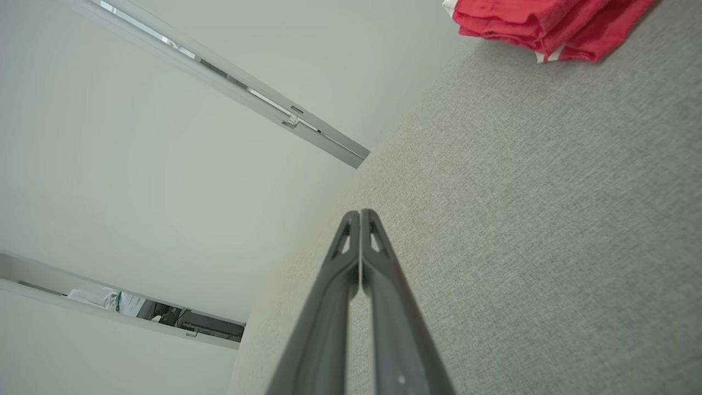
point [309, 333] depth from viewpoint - 6.0 cm.
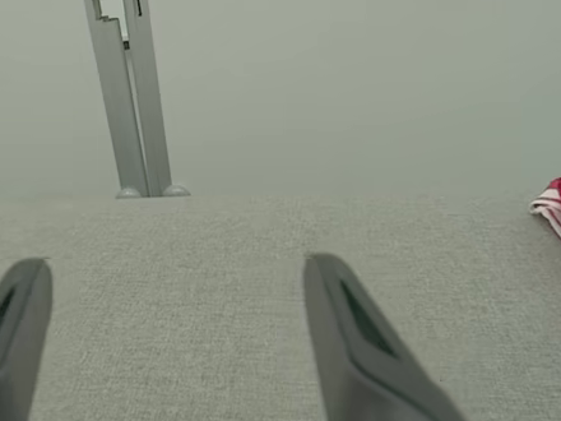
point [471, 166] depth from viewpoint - 84.2 cm.
